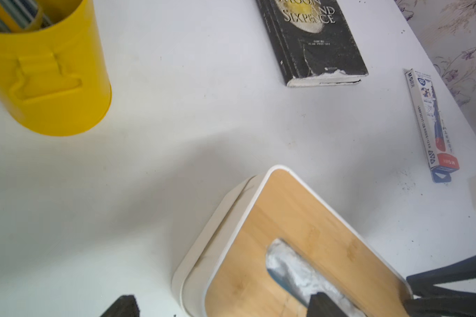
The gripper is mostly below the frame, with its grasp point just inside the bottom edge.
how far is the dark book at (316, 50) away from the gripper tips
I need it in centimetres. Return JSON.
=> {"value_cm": 36.8}
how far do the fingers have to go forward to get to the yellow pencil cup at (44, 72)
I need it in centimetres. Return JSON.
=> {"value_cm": 9.7}
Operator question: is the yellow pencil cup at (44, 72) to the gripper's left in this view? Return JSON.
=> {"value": true}
